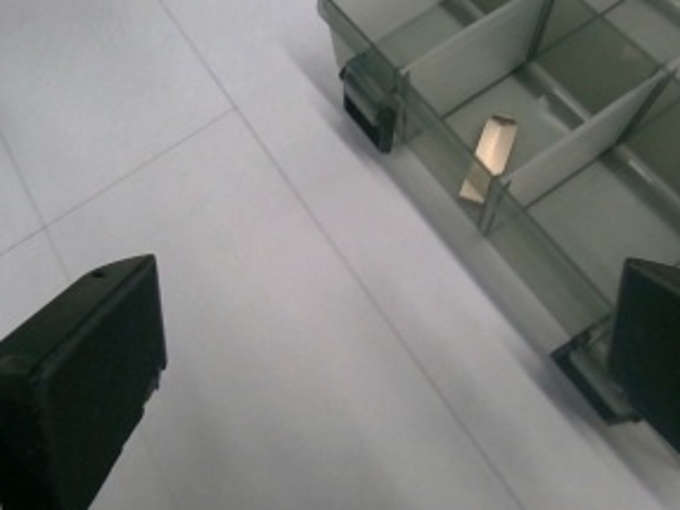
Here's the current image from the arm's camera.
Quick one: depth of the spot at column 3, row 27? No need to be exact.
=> 10 inches
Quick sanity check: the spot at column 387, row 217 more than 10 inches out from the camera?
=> No
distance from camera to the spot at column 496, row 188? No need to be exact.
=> 6 inches
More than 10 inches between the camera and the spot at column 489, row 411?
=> No
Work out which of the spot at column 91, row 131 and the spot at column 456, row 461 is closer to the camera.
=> The spot at column 456, row 461
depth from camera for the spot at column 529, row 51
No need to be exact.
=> 8 inches
